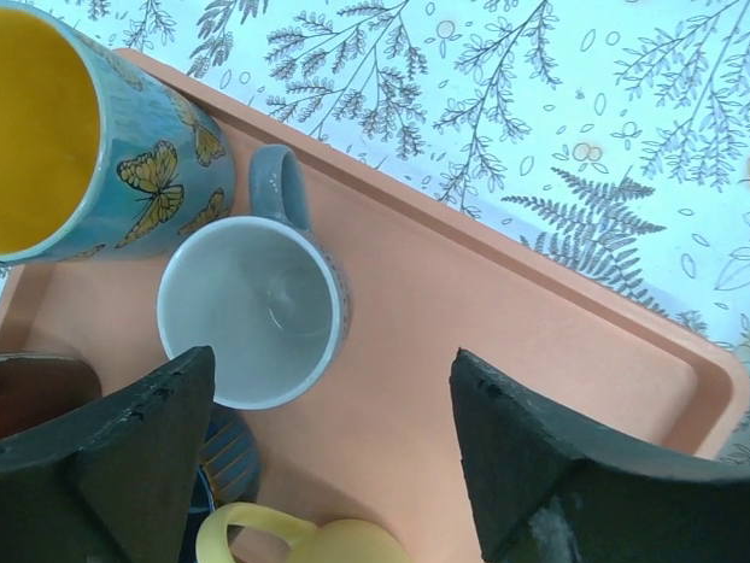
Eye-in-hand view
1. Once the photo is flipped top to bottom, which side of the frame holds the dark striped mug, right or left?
left
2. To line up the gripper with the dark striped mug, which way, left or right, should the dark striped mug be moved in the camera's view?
right
